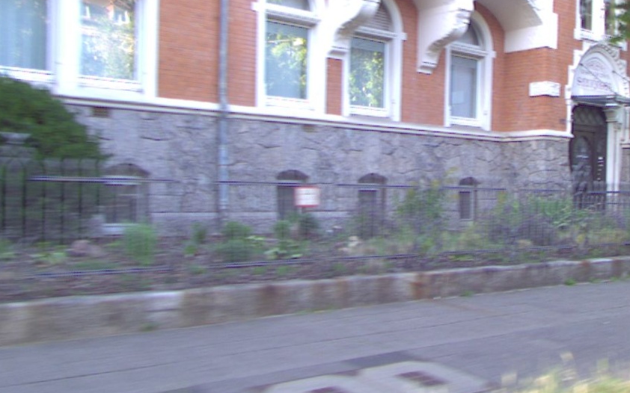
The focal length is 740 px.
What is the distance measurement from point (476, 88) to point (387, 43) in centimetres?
308

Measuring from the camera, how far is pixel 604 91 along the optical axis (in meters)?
17.2

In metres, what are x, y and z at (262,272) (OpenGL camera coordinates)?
(-0.53, -0.77, -7.92)

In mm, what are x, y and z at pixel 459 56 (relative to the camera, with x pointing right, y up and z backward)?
(3449, 3197, -17418)

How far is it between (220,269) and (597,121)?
13709 mm

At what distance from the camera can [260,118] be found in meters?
13.9

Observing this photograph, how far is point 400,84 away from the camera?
1590cm

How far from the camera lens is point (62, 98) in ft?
32.8

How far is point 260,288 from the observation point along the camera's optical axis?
7067 mm

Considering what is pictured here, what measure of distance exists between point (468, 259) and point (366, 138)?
6324 millimetres

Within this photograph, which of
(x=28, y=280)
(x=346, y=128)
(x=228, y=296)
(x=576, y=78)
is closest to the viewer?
(x=28, y=280)

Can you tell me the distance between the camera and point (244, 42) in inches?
540

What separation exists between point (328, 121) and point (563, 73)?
619 cm

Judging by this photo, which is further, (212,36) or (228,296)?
(212,36)

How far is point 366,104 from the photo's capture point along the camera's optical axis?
614 inches

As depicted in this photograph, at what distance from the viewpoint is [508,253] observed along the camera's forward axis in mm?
9986

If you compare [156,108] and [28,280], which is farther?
[156,108]

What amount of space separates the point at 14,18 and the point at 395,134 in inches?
299

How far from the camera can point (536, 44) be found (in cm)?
1712

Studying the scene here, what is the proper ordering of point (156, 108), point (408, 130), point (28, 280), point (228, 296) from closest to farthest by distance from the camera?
point (28, 280)
point (228, 296)
point (156, 108)
point (408, 130)

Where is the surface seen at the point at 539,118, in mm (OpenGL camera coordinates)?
(5276, 1765, -17045)

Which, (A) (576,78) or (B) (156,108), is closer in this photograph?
(B) (156,108)

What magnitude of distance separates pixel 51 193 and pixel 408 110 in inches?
342
